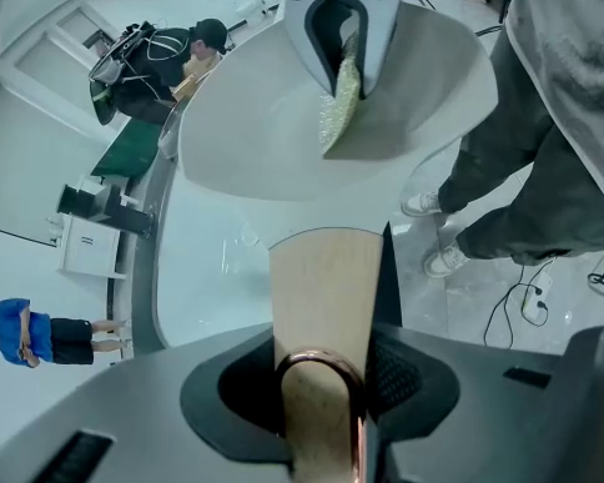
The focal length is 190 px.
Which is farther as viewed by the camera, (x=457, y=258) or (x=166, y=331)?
(x=457, y=258)

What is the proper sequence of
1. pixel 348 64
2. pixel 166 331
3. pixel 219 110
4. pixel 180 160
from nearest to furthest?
1. pixel 348 64
2. pixel 180 160
3. pixel 219 110
4. pixel 166 331

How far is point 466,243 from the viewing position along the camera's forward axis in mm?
569

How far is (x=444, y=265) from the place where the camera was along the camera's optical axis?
73.4 centimetres

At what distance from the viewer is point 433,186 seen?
89.6 cm

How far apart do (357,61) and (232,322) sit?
323 millimetres

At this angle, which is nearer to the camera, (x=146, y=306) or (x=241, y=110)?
(x=241, y=110)

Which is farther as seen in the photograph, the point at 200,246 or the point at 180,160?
the point at 200,246

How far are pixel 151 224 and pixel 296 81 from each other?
1.179ft

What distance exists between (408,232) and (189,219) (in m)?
0.970

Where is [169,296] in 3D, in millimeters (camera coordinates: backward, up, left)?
(-290, -96, 230)

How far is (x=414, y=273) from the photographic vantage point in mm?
860

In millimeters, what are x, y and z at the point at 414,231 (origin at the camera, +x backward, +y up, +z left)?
(-897, 49, -595)

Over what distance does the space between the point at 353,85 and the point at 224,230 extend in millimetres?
252

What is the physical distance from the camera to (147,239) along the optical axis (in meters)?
0.320

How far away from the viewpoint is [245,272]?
0.255 metres

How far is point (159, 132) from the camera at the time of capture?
82.78 inches

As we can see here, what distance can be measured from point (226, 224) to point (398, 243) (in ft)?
2.921

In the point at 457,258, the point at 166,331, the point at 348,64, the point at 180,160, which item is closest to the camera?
the point at 348,64

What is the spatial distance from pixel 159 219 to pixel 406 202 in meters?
1.037

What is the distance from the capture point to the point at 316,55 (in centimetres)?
12.5

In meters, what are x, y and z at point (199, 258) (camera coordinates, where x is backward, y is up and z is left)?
(-0.286, -0.029, 0.165)

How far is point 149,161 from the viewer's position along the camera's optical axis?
6.885 feet
